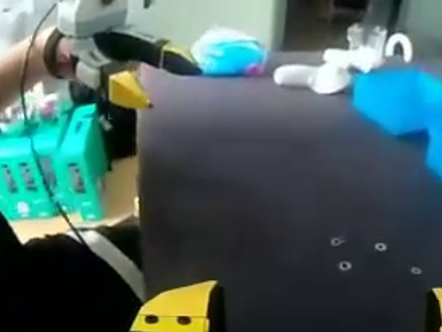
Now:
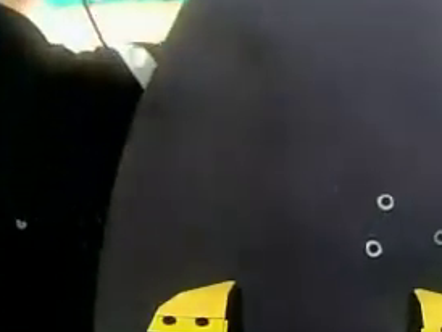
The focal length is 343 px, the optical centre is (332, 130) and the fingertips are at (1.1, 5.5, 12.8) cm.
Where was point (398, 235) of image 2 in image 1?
[359, 253]
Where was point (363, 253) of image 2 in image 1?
[339, 270]
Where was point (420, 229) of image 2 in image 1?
[366, 247]
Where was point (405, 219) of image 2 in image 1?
[355, 245]
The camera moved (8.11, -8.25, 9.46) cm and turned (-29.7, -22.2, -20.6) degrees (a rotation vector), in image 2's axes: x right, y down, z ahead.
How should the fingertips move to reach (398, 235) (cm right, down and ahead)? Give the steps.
In image 1: (359, 253)
Lens distortion: small
With the camera's turn undone = (359, 253) rotated by (29.7, 22.2, 20.6) degrees = (483, 101)
Parallax in y = 101 - 235 = -134 px
Pixels from centre = 101 - 130 = -29 px
Depth = (focal length * move down - pixels from centre * move ahead) / parallax = (343 * (-8.25) - (-29) * 9.46) / (-134) = (-2829.75 - (-274.34)) / (-134) = -2555.41 / (-134) = 19.1 cm
Right of the camera ~ 3.9 cm
Down from the camera ~ 6.2 cm
From the fingertips = (right, down, depth) - fingertips = (3.9, 6.2, 19.1) - (1.1, 5.5, 12.8) = (2.8, 0.7, 6.3) cm
Between the fingers? no
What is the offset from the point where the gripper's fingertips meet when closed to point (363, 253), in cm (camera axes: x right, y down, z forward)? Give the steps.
In image 1: (339, 270)
Lens distortion: small
With the camera's turn undone = (339, 270) rotated by (29.7, 22.2, 20.6) degrees = (455, 108)
Parallax in y = 108 - 253 = -145 px
Pixels from centre = 108 - 130 = -22 px
Depth = (focal length * move down - pixels from centre * move ahead) / parallax = (343 * (-8.25) - (-22) * 9.46) / (-145) = (-2829.75 - (-208.12)) / (-145) = -2621.63 / (-145) = 18.1 cm
Right of the camera ~ 1.7 cm
Down from the camera ~ 6.9 cm
From the fingertips = (right, down, depth) - fingertips = (1.7, 6.9, 18.1) - (1.1, 5.5, 12.8) = (0.6, 1.4, 5.3) cm
Between the fingers? no
